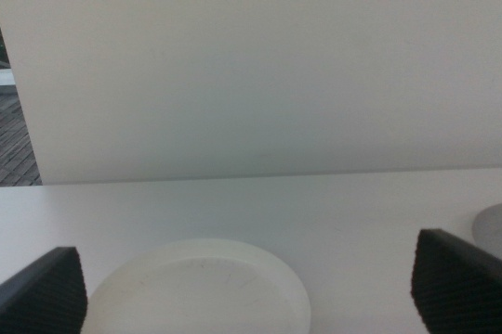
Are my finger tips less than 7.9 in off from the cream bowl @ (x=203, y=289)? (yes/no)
No
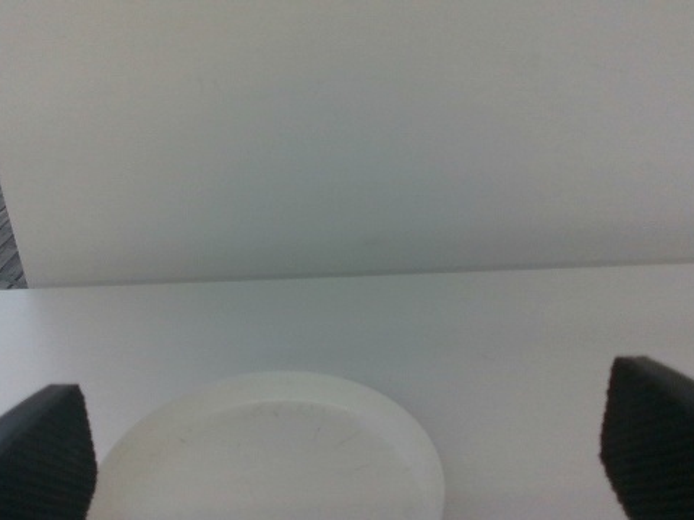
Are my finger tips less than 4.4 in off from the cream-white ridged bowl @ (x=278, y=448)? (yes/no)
No
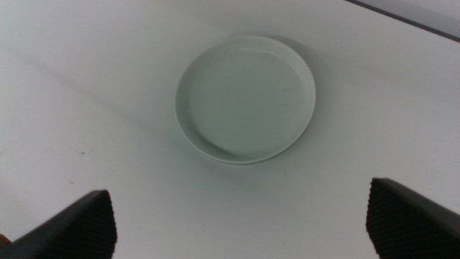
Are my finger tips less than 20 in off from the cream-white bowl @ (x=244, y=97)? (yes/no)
Yes
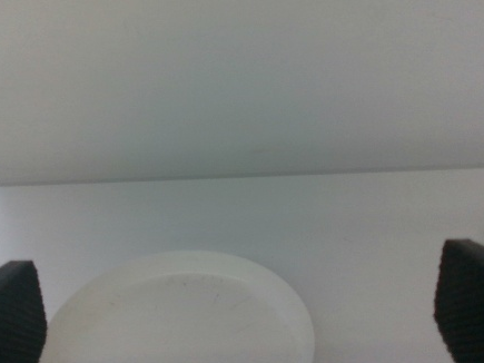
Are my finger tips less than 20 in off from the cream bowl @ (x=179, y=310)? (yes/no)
Yes
